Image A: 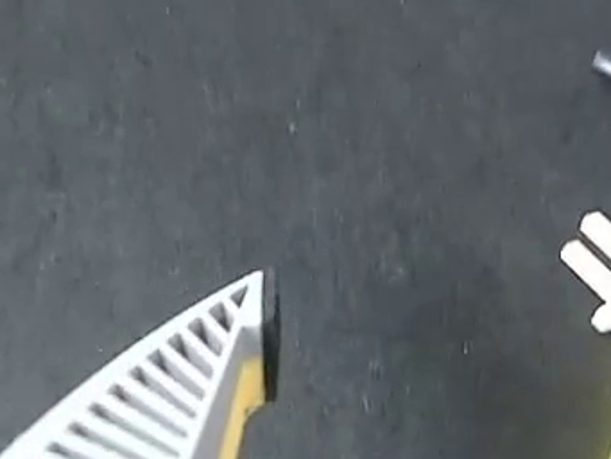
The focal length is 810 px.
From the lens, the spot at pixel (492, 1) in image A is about 9 inches away.
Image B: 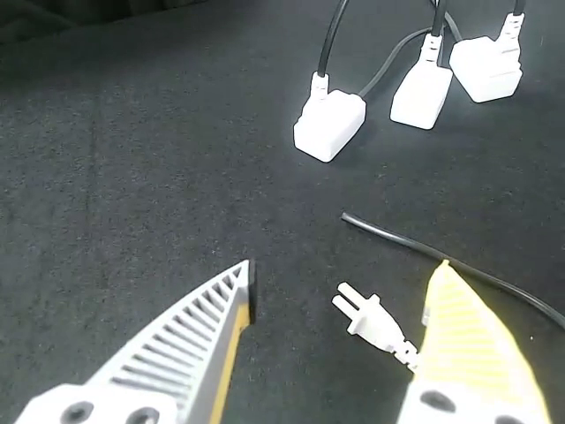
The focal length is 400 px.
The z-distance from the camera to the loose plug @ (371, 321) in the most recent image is 7 inches.
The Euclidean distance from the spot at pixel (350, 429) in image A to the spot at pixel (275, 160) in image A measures 3 inches.
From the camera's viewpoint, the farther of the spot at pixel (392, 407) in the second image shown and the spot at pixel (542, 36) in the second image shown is the spot at pixel (542, 36) in the second image shown.
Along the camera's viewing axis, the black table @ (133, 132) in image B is 12 inches out.
